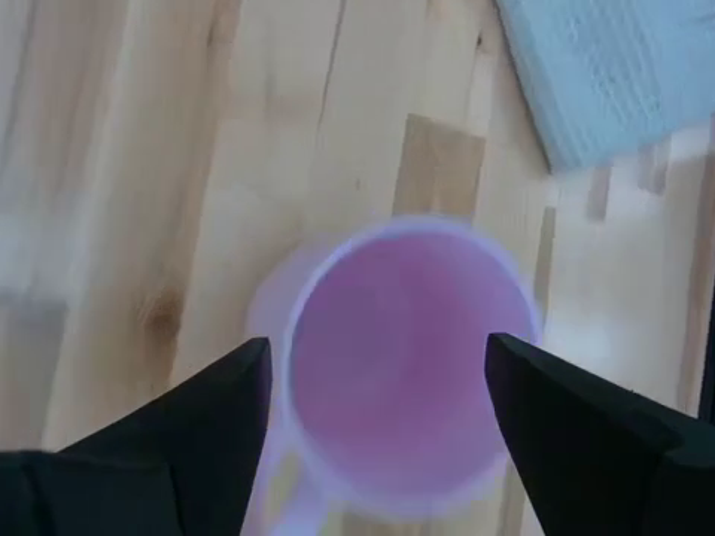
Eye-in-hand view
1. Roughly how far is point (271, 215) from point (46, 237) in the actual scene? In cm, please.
9.1 centimetres
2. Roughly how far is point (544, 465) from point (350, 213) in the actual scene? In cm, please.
16.1 centimetres
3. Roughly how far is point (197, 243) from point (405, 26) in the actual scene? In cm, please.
14.7 centimetres
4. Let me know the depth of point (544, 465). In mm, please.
84 millimetres
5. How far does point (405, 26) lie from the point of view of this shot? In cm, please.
24.0 centimetres
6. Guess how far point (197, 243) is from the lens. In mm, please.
203 millimetres
